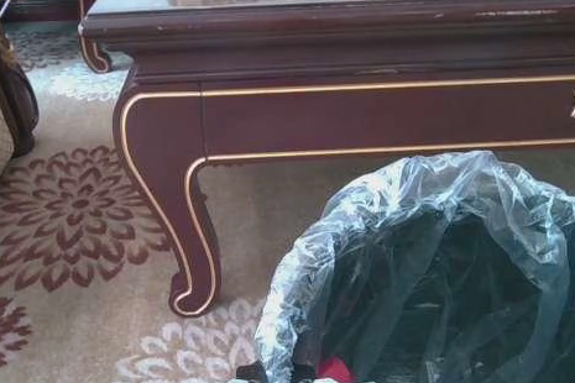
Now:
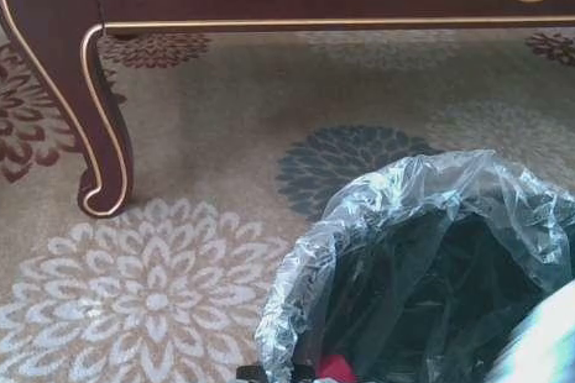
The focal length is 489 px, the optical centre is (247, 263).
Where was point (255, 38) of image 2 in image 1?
hidden
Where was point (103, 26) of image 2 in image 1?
[206, 159]
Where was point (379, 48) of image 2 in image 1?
hidden
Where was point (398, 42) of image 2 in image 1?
hidden
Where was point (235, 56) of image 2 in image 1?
hidden
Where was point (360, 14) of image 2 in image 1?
[440, 140]
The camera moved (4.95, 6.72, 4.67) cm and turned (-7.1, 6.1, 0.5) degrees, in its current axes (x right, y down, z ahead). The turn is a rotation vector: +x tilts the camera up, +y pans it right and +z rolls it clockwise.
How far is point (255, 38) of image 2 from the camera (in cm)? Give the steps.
Match in image 1: hidden, so can't triangulate
Depth: about 132.4 cm
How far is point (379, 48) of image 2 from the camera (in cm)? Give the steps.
Match in image 1: hidden, so can't triangulate
Depth: about 131.7 cm
